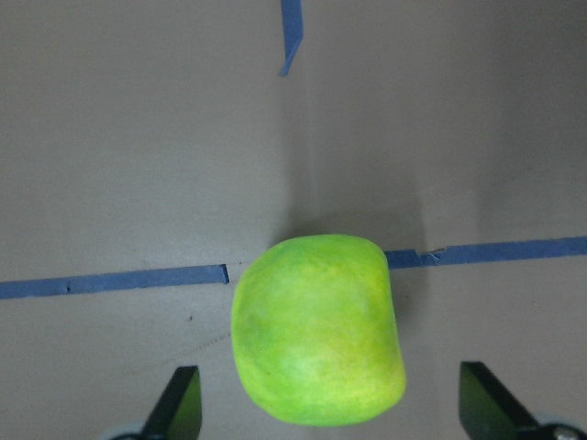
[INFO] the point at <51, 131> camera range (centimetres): 22.5
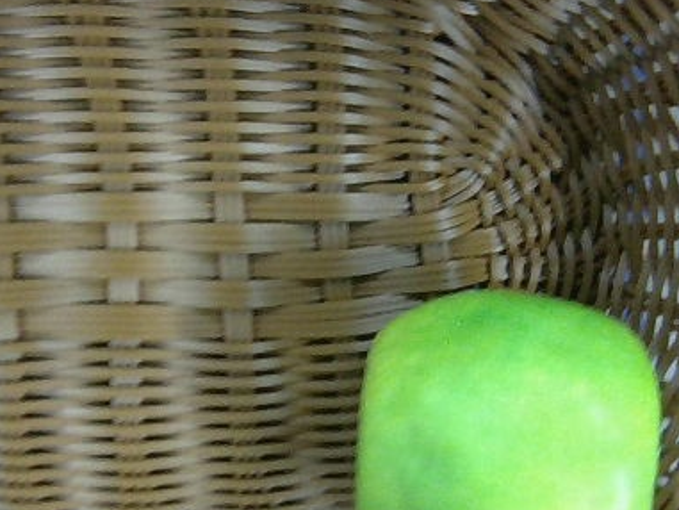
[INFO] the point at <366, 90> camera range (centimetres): 24.1
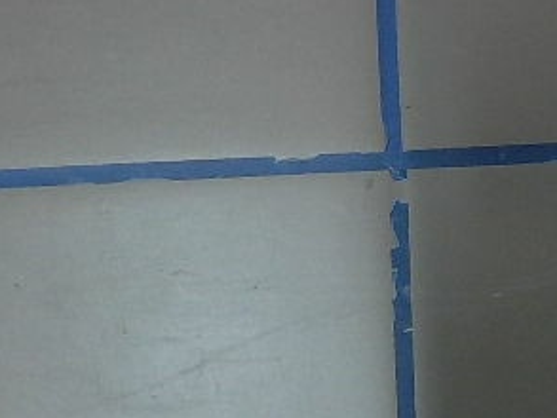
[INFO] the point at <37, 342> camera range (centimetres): 48.9
